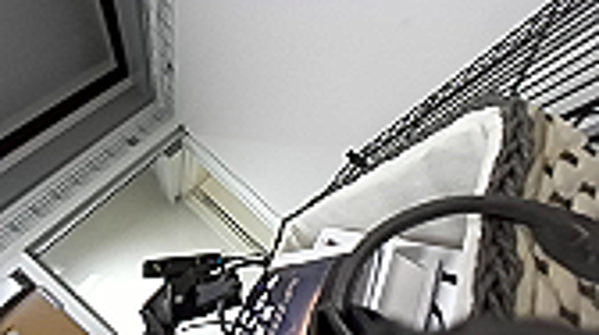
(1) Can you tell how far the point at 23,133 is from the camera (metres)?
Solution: Somewhere near 1.393 m.
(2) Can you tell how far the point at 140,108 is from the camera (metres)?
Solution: Somewhere near 1.576 m.
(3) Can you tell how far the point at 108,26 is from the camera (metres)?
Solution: Somewhere near 1.427 m.
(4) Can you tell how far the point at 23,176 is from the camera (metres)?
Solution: Somewhere near 1.324 m.
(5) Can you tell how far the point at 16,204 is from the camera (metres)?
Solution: Somewhere near 1.281 m.
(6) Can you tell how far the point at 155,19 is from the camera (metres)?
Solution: Somewhere near 1.092 m.
